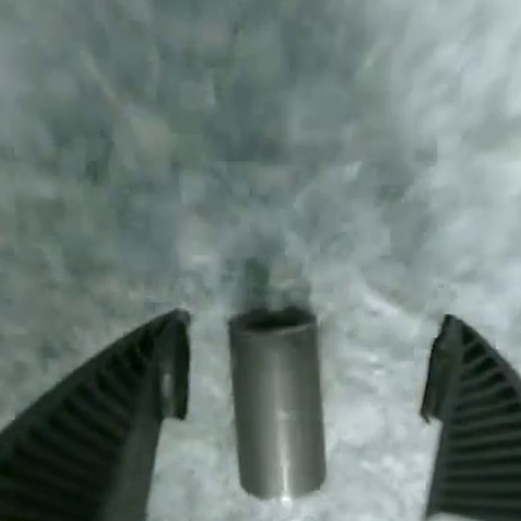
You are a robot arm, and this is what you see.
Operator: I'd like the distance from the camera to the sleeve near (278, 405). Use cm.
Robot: About 12.6 cm
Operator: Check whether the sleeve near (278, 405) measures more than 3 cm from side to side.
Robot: No
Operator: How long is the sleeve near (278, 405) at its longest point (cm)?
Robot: About 3.6 cm
